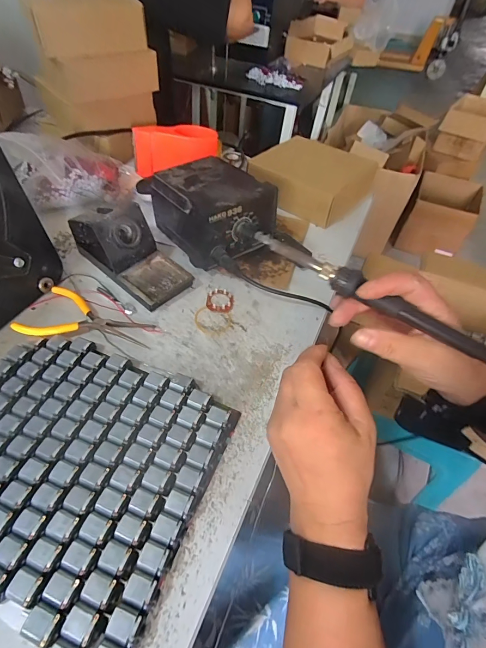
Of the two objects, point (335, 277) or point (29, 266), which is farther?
point (29, 266)

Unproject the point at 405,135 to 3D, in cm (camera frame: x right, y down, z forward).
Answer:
(71.6, -84.0, 165.8)

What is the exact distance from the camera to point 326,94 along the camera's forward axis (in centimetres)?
151.2

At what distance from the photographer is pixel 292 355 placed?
1.267ft

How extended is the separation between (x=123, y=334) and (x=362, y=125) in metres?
1.92

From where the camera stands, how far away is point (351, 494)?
23.3 centimetres

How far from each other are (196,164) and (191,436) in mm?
368

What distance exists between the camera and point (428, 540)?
381 millimetres

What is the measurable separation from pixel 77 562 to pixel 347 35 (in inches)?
67.97

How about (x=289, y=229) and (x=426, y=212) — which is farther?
(x=426, y=212)

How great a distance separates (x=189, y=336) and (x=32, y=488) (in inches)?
8.08

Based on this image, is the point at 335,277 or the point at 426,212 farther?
the point at 426,212

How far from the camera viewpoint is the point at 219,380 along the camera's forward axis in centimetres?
35.8

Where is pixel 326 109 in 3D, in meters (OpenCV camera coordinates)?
(0.351, -0.926, 1.585)

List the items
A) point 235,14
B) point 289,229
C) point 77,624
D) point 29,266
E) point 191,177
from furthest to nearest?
point 235,14
point 289,229
point 191,177
point 29,266
point 77,624

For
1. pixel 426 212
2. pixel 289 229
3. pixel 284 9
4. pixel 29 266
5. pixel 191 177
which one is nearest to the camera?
pixel 29 266

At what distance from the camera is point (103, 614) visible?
215 mm

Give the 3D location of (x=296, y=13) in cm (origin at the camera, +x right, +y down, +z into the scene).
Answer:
(19.0, -115.8, 137.4)

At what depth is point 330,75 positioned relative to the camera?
134.7cm

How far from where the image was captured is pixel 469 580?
221 mm

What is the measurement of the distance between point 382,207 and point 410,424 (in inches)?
55.71

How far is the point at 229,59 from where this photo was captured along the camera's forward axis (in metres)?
1.34

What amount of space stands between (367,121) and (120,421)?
2.02m
